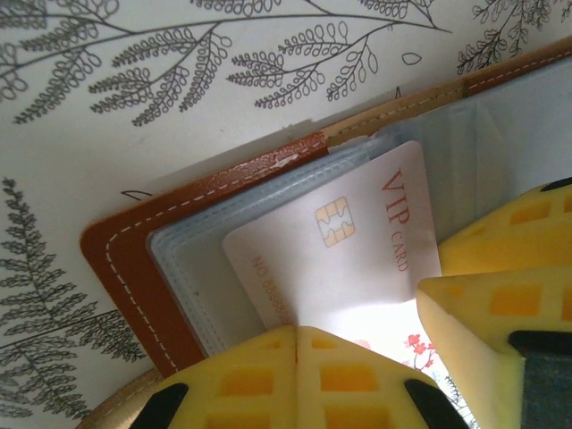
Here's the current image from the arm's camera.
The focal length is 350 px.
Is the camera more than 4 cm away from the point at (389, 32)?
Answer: yes
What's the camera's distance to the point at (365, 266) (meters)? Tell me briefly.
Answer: In camera coordinates, the point at (365, 266) has a depth of 0.094 m.
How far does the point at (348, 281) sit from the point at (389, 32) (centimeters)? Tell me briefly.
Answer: From the point at (389, 32) to the point at (348, 281) it is 6.4 cm.
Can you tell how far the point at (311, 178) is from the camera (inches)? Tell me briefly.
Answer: The z-distance from the camera to the point at (311, 178) is 3.2 in.
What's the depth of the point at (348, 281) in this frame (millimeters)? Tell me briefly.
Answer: The camera is separated from the point at (348, 281) by 93 mm.
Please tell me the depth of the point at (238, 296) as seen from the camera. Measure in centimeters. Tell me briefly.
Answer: From the lens, the point at (238, 296) is about 8.3 cm away.
